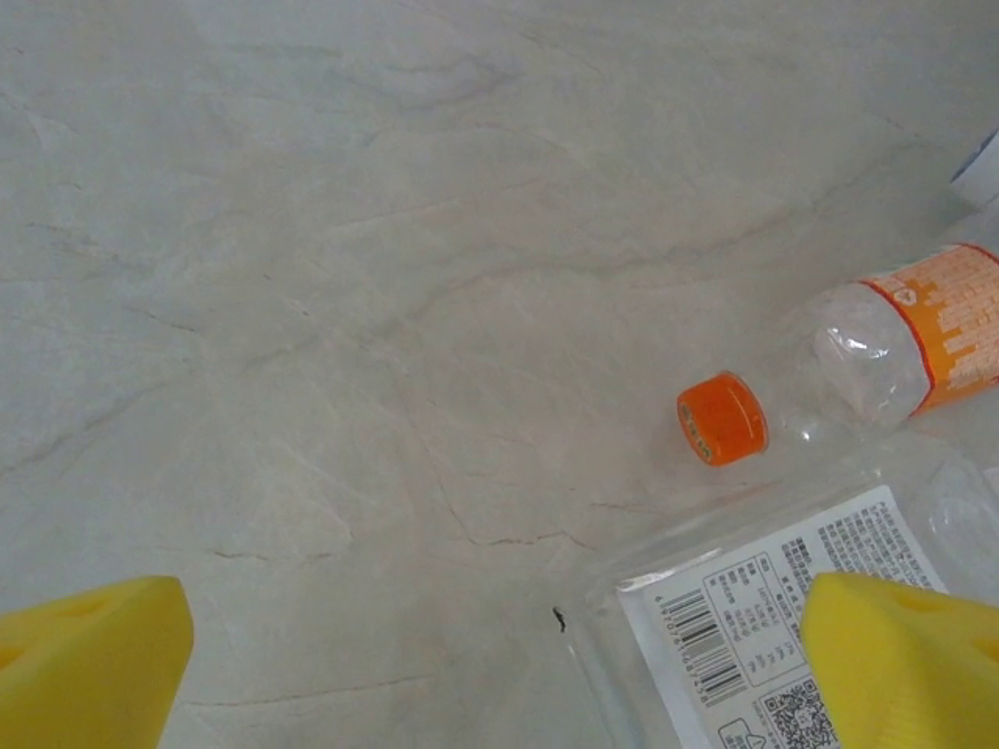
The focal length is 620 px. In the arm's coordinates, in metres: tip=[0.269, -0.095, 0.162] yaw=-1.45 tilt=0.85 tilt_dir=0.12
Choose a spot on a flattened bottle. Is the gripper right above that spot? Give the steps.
Flattened bottle: pixel (765, 626)
Where the gripper would land: (496, 621)
Offset right in the picture ≈ 0.078 m
Offset up in the picture ≈ -0.003 m
Picture right, in the arm's axes = (cos(yaw), sin(yaw)) = (cos(-1.45), sin(-1.45)) = (0.121, -0.993)
Picture up, in the arm's axes = (-sin(yaw), cos(yaw)) = (0.993, 0.121)
Move = offset right * picture right + offset up * picture up = 0.078 * (0.121, -0.993) + (-0.003) * (0.993, 0.121) = (0.006, -0.078) m
Goal = tip + move = (0.269, -0.095) + (0.006, -0.078) = (0.275, -0.173) m
Length of the move = sqrt(0.006^2 + (-0.078)^2) = 0.078 m
Lined up (within 0.02 m)? 0.078 >= 0.02, so no
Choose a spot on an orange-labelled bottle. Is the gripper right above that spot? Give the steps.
Orange-labelled bottle: pixel (921, 328)
Where the gripper would land: (496, 621)
Offset right in the picture ≈ 0.140 m
Offset up in the picture ≈ 0.087 m
Picture right, in the arm's axes = (cos(yaw), sin(yaw)) = (cos(-1.45), sin(-1.45)) = (0.121, -0.993)
Picture up, in the arm's axes = (-sin(yaw), cos(yaw)) = (0.993, 0.121)
Move = offset right * picture right + offset up * picture up = 0.140 * (0.121, -0.993) + 0.087 * (0.993, 0.121) = (0.103, -0.128) m
Goal = tip + move = (0.269, -0.095) + (0.103, -0.128) = (0.372, -0.223) m
Length of the move = sqrt(0.103^2 + (-0.128)^2) = 0.164 m
Lined up (within 0.02 m)? 0.164 >= 0.02, so no
